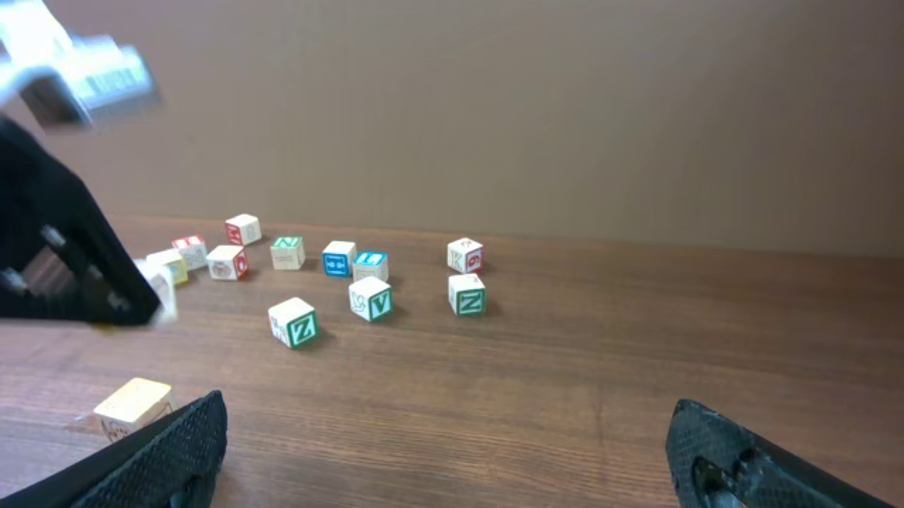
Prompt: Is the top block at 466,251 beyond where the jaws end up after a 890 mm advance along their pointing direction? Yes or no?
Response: no

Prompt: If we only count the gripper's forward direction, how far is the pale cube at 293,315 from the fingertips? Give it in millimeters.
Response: 273

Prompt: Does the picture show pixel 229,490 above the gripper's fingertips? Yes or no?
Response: no

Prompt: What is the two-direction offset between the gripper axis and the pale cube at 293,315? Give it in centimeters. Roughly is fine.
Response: left: 14, down: 15

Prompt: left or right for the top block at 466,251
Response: right

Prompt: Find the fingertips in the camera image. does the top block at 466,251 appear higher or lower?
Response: higher

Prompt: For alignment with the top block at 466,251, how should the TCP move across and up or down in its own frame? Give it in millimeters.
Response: right: 19, down: 145

